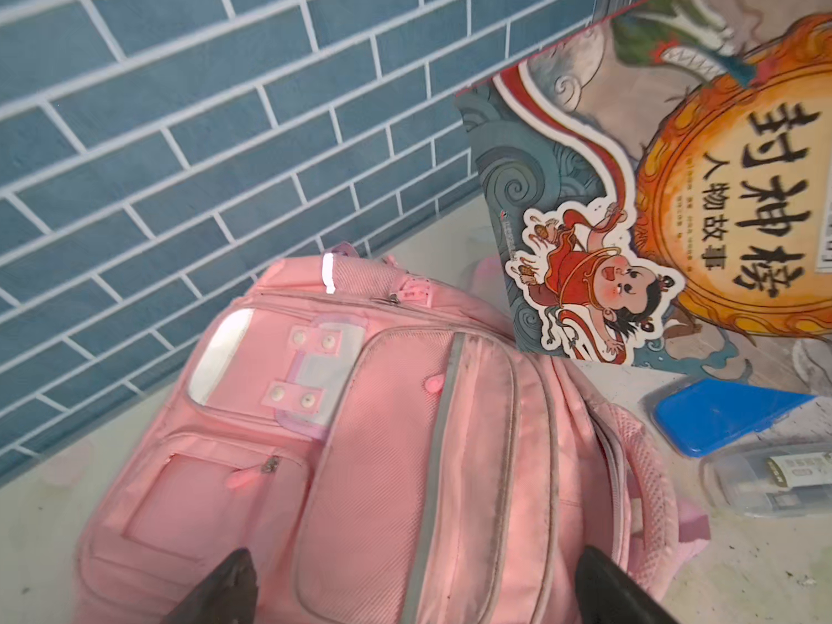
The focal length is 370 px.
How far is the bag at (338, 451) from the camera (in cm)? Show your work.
Actual size ≈ 44.4 cm
Edges: (135, 451), (656, 451)
Size in the image = 656 - 135 = 521 px
Depth = focal length · actual size / size in the image = 370 · 44.4 / 521 = 31.5 cm
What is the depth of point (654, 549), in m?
0.24
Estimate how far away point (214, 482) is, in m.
0.32
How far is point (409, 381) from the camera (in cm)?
33.3
